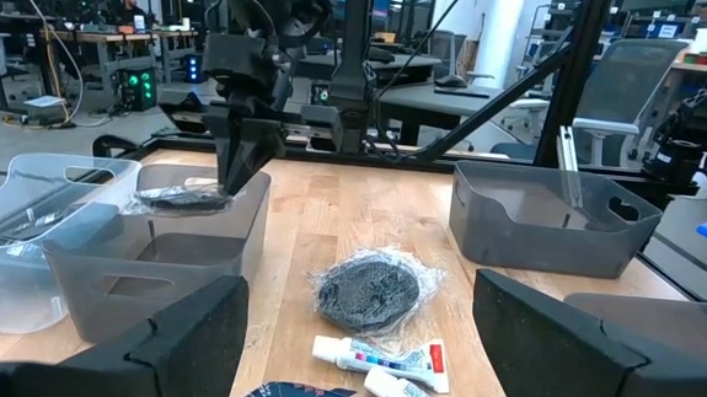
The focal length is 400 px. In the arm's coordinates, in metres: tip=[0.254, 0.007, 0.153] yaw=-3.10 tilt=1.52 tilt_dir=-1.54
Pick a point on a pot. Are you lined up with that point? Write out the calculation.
Pot: pixel (183, 199)
Going straight down, the gripper lands: below the image
Offset right in the image ≈ -0.132 m
Offset up in the image ≈ 0.244 m
Image right, in the arm's axes = (cos(yaw), sin(yaw)) = (cos(-3.10), sin(-3.10)) = (-0.999, -0.042)
Image up, in the arm's axes = (-sin(yaw), cos(yaw)) = (0.042, -0.999)
Move = offset right × image right + offset up × image up = -0.132 × (-0.999, -0.042) + 0.244 × (0.042, -0.999) = (0.142, -0.238) m
Target = tip + move = (0.254, 0.007) + (0.142, -0.238) = (0.396, -0.231) m
Length of the move = √(0.142² + (-0.238)²) = 0.277 m
Lined up (within 0.02 m)? 0.277 ≥ 0.02, so no
